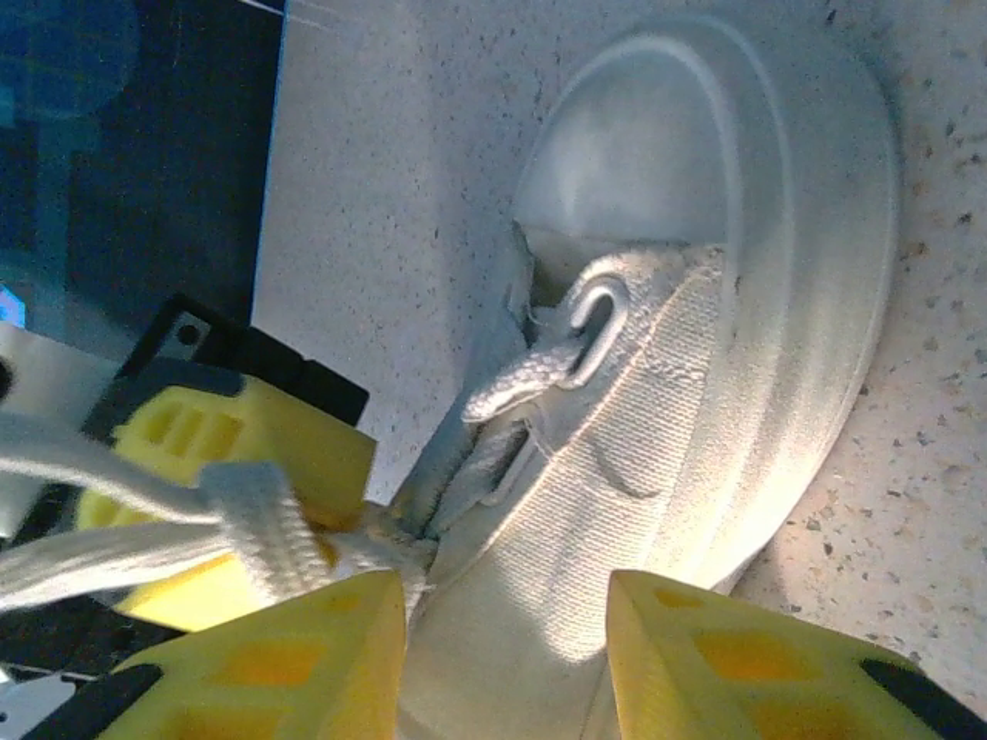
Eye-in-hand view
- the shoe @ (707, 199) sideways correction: Right by 36 mm.
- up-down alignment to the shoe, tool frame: Up by 53 mm.
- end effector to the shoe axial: 42 mm.
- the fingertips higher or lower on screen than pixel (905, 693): Higher.
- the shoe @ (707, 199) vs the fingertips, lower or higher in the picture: Higher.
